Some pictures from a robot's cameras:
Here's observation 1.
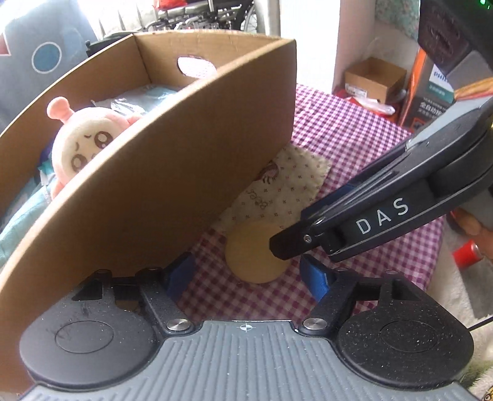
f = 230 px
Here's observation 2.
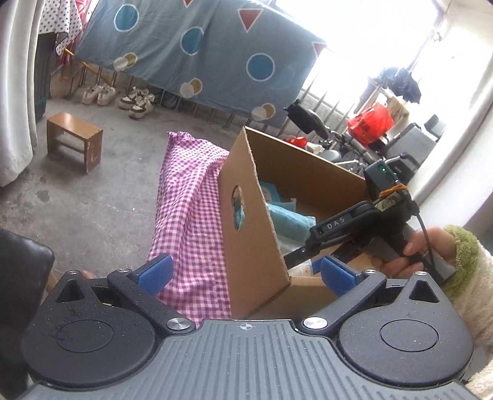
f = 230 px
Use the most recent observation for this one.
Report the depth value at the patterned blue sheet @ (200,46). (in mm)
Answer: The depth is 1272mm.
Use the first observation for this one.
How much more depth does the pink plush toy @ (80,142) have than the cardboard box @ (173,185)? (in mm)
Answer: Around 35mm, I think.
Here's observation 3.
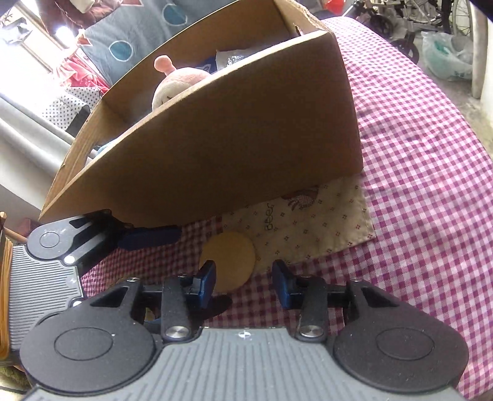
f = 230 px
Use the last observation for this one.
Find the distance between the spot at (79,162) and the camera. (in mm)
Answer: Roughly 296mm from the viewpoint.
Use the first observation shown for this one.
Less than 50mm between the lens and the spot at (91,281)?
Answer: Nope.
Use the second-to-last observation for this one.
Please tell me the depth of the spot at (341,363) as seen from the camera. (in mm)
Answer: Its depth is about 40mm.
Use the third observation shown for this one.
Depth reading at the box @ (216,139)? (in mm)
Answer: It's 129mm away.
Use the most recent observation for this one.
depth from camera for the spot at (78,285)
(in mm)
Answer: I'd say 115mm.
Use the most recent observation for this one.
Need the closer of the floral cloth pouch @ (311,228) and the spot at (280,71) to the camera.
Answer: The spot at (280,71) sits closer.
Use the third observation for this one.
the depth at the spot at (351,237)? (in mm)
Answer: The depth is 144mm.
